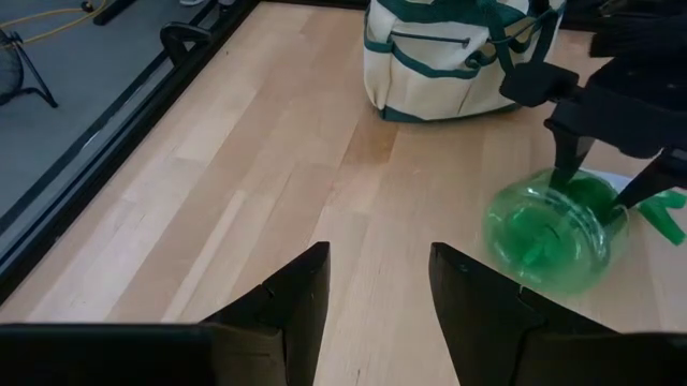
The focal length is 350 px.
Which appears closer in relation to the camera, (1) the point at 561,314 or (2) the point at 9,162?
(1) the point at 561,314

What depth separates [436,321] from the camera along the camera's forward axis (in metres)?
0.271

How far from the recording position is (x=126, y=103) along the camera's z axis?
1.825 metres

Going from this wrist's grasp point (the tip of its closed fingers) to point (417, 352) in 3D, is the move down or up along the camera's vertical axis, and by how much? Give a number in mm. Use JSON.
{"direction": "down", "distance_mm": 98}

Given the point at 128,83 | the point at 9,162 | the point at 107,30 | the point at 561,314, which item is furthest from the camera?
the point at 107,30

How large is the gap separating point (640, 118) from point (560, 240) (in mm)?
117

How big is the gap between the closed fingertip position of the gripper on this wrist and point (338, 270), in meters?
0.197

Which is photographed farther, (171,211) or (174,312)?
(171,211)

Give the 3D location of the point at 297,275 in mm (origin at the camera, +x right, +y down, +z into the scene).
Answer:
(-11, 18, 79)

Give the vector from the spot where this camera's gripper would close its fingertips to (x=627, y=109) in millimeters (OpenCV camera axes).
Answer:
(152, -69, 89)

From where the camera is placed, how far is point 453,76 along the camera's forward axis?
1.068ft

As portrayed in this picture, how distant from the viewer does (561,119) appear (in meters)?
0.237

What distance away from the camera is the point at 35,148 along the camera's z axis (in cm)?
167.8

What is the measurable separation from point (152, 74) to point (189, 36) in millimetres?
1771

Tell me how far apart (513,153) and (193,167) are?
34.2 centimetres

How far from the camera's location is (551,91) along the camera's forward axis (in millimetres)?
250

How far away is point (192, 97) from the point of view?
0.449 metres

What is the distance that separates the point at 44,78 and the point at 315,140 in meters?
2.428

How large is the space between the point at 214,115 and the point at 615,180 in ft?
1.448

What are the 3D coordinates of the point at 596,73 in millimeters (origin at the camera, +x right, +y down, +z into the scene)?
(157, -77, 216)

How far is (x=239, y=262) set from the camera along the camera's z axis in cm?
31.1

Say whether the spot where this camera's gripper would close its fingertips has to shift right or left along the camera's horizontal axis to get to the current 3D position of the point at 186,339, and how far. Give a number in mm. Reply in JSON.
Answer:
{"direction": "left", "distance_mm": 26}

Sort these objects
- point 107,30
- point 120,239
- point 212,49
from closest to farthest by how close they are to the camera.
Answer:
point 120,239, point 212,49, point 107,30

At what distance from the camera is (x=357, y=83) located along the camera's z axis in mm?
444

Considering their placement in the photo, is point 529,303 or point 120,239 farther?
point 120,239

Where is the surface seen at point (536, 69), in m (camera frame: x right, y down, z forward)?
(0.143, -0.096, 0.259)

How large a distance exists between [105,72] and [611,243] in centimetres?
247.8
